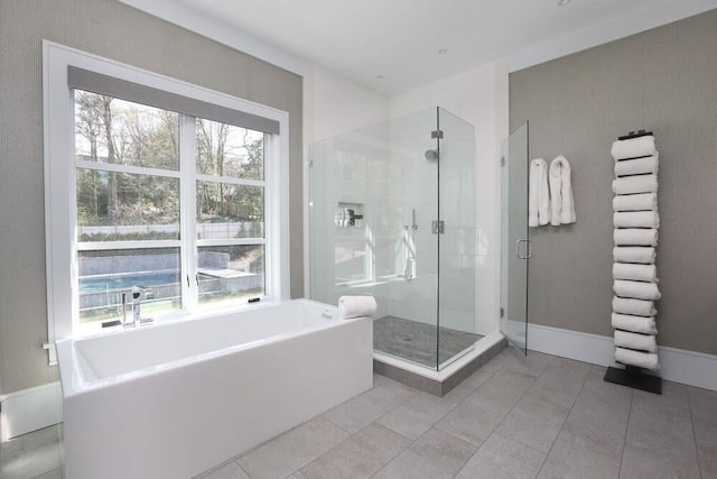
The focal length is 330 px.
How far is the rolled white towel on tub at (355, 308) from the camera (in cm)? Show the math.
Edges: (337, 307), (377, 306)
Physical span ~ 28.9 cm
Apparent span = sqrt((377 - 337)**2 + (307 - 306)**2) = 40 px
Distance from the camera = focal length * physical span / apparent span = 330 * 28.9 / 40 = 238.4 cm
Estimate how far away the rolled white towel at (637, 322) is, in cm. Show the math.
Edges: (611, 321), (656, 326)
Physical span ~ 33.9 cm
Apparent span = sqrt((656 - 611)**2 + (326 - 321)**2) = 45 px
Distance from the camera = focal length * physical span / apparent span = 330 * 33.9 / 45 = 248.6 cm
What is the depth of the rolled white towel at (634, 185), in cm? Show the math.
Edges: (611, 186), (657, 183)
Physical span ~ 34.3 cm
Apparent span = sqrt((657 - 611)**2 + (186 - 183)**2) = 46 px
Distance from the camera = focal length * physical span / apparent span = 330 * 34.3 / 46 = 246.1 cm
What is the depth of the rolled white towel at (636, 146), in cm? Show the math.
Edges: (610, 151), (655, 144)
Physical span ~ 33.7 cm
Apparent span = sqrt((655 - 610)**2 + (151 - 144)**2) = 46 px
Distance from the camera = focal length * physical span / apparent span = 330 * 33.7 / 46 = 241.8 cm
